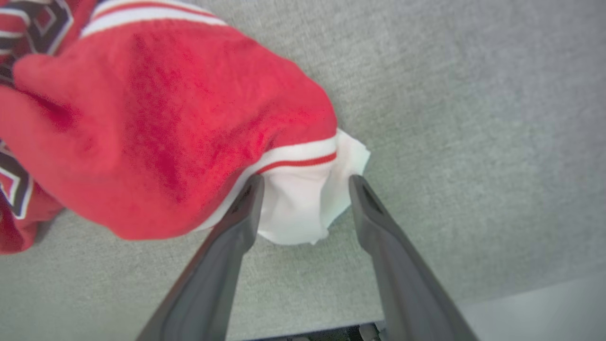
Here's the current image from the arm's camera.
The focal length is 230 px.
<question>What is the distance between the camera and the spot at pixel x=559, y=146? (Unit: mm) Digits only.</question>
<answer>91</answer>
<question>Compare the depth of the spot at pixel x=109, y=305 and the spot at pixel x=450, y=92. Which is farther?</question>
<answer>spot at pixel x=109, y=305</answer>
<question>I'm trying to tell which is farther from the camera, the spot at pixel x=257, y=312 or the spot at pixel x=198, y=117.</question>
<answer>spot at pixel x=257, y=312</answer>
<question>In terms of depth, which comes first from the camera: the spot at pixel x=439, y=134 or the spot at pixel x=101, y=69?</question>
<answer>spot at pixel x=101, y=69</answer>
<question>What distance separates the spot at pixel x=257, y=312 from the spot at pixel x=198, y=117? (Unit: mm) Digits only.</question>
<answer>114</answer>
